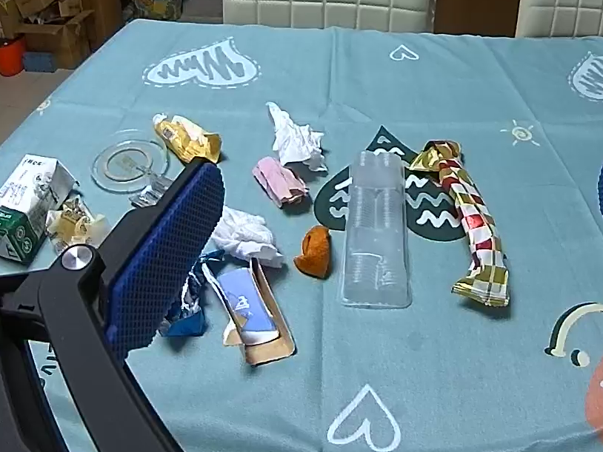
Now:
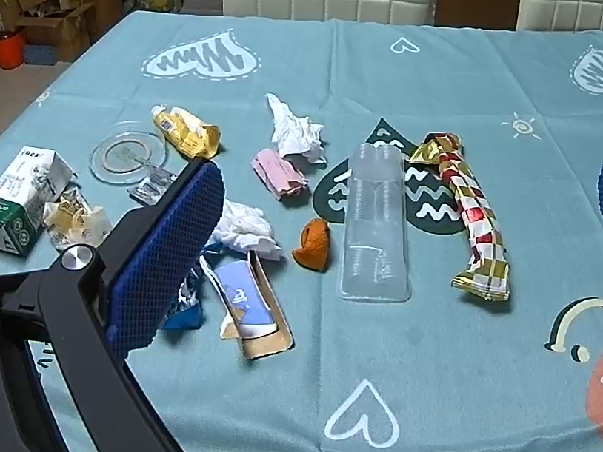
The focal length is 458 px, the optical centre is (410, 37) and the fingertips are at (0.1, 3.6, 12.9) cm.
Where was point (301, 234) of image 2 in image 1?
[303, 242]
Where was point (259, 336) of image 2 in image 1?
[261, 342]
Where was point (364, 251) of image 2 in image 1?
[365, 258]
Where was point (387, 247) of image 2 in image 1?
[388, 254]
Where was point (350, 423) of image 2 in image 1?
[352, 428]
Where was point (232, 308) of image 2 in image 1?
[234, 314]
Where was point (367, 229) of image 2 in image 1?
[367, 236]
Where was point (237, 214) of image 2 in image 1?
[239, 222]
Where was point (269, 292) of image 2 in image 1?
[271, 299]
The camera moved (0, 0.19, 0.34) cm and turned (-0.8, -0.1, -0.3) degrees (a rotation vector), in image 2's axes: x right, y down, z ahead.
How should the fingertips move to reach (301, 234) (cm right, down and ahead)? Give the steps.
In image 1: (303, 242)
Lens distortion: too large to triangulate
Depth: about 32.0 cm
Right of the camera: about -8.3 cm
Down from the camera: about 15.1 cm
From the fingertips = (right, down, depth) - fingertips = (-8.3, 15.1, 32.0) - (0.1, 3.6, 12.9) = (-8.4, 11.5, 19.1) cm
Would closing now pinch that exact spot? no
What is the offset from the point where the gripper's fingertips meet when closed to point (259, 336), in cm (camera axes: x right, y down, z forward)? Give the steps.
In image 1: (261, 342)
Lens distortion: too large to triangulate
Depth: about 23.9 cm
Right of the camera: about -9.8 cm
Down from the camera: about 19.4 cm
From the fingertips = (right, down, depth) - fingertips = (-9.8, 19.4, 23.9) - (0.1, 3.6, 12.9) = (-9.9, 15.8, 11.0) cm
Would closing now pinch that exact spot? no
